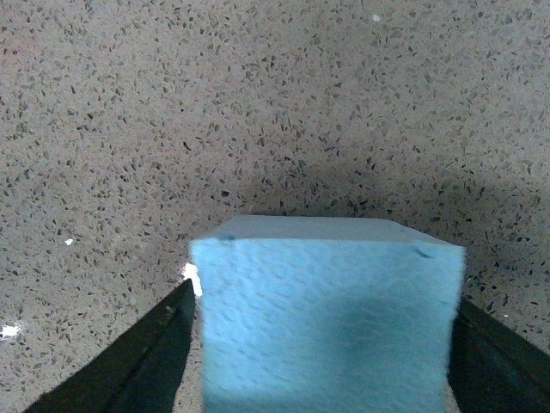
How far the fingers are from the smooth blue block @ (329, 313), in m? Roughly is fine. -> Roughly 0.03 m.
